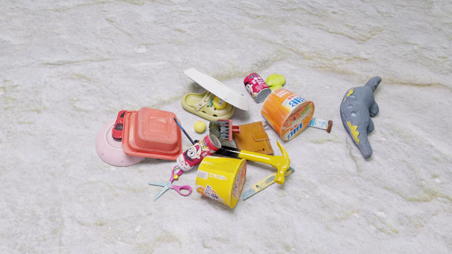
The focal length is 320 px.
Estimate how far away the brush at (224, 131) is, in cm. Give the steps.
Edges: (209, 130), (240, 130)
Actual span parallel to the image plane ≈ 9.8 cm
Span in pixels = 240 - 209 = 31 px
Distance = focal length · actual span / span in pixels = 320 · 9.8 / 31 = 101.2 cm
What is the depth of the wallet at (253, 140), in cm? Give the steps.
Edges: (233, 137), (268, 137)
Actual span parallel to the image plane ≈ 11.3 cm
Span in pixels = 268 - 233 = 35 px
Distance = focal length · actual span / span in pixels = 320 · 11.3 / 35 = 103.3 cm
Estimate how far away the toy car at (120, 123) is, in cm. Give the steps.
Edges: (122, 110), (116, 140)
Actual span parallel to the image plane ≈ 9.5 cm
Span in pixels = √((122 - 116)² + (140 - 110)²) = 31 px
Distance = focal length · actual span / span in pixels = 320 · 9.5 / 31 = 98.1 cm
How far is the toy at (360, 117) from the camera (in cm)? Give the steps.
Edges: (376, 76), (365, 158)
Actual span parallel to the image plane ≈ 28.0 cm
Span in pixels = √((376 - 365)² + (158 - 76)²) = 83 px
Distance = focal length · actual span / span in pixels = 320 · 28.0 / 83 = 108.0 cm
